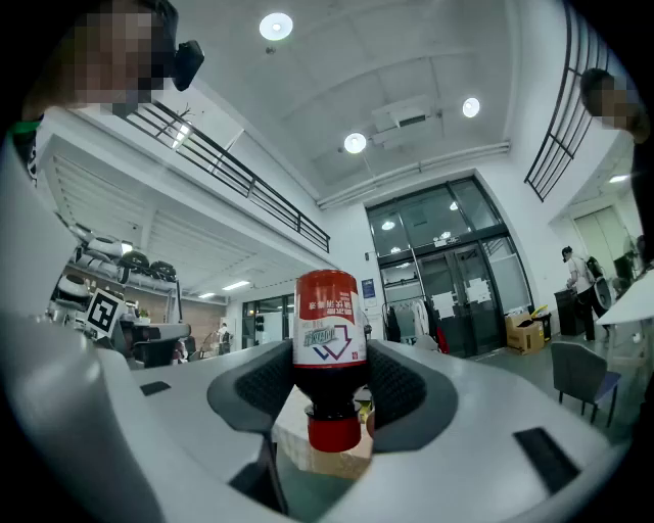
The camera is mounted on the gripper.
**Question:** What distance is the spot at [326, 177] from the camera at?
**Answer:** Depth: 5.06 m.

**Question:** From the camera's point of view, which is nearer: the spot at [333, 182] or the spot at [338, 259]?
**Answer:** Going with the spot at [338, 259].

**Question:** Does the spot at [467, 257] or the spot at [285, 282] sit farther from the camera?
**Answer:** The spot at [285, 282] is more distant.

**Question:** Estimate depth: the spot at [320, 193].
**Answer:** Approximately 5.07 m.

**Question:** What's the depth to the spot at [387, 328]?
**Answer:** It's about 3.17 m away.

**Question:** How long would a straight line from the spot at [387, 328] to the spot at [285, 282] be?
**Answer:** That's roughly 3.46 m.

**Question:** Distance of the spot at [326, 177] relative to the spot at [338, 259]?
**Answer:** Looks like 3.08 m.

